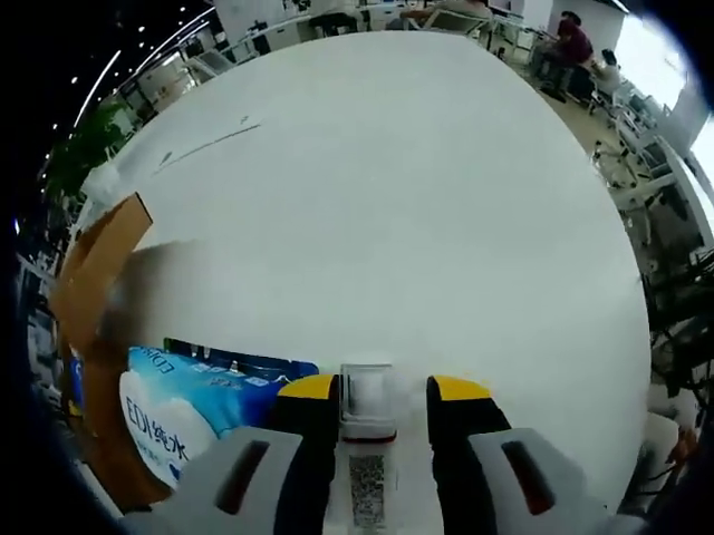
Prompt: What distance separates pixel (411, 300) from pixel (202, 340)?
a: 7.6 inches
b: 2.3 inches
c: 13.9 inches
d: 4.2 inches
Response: a

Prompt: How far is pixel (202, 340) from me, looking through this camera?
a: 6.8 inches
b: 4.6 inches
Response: a

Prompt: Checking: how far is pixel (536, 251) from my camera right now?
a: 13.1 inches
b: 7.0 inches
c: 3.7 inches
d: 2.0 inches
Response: b

